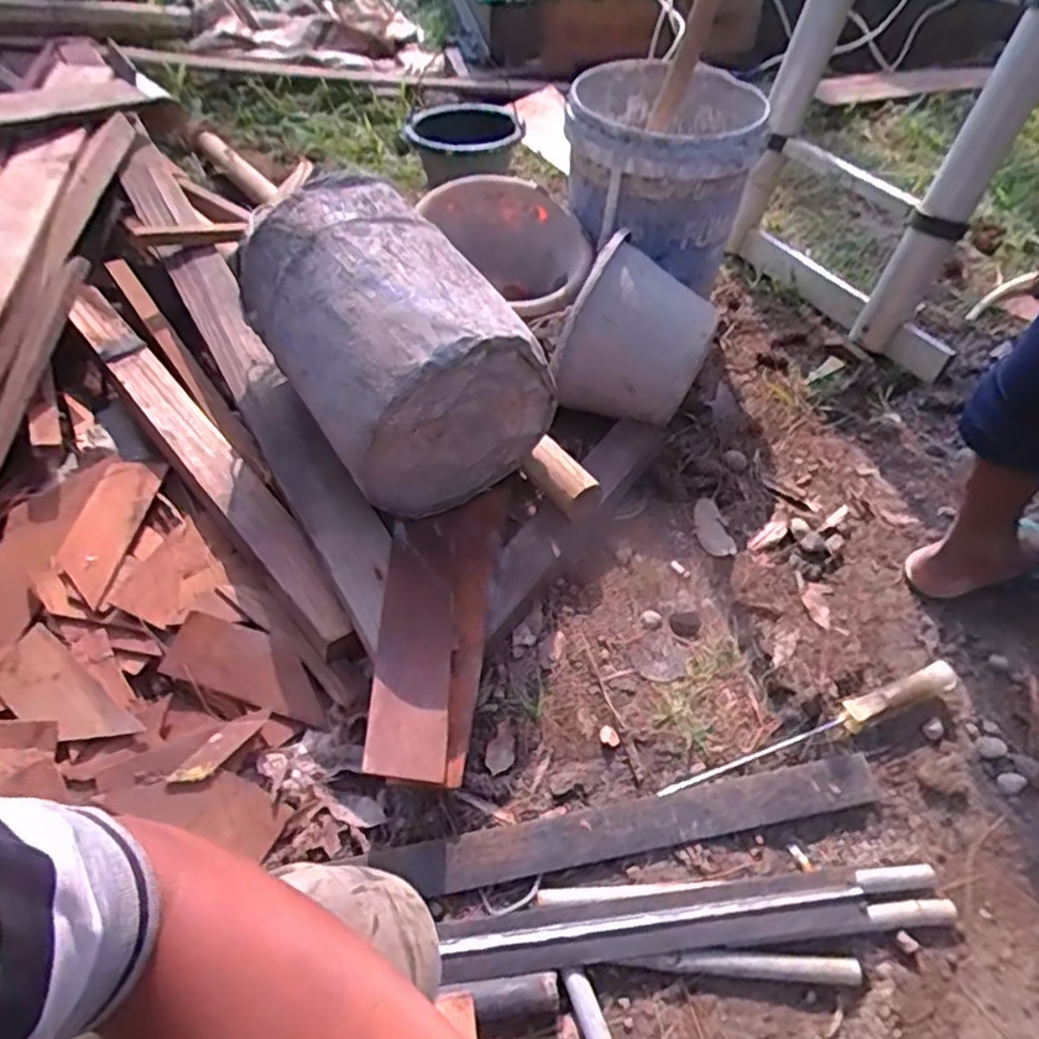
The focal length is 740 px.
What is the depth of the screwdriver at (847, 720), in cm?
81.5
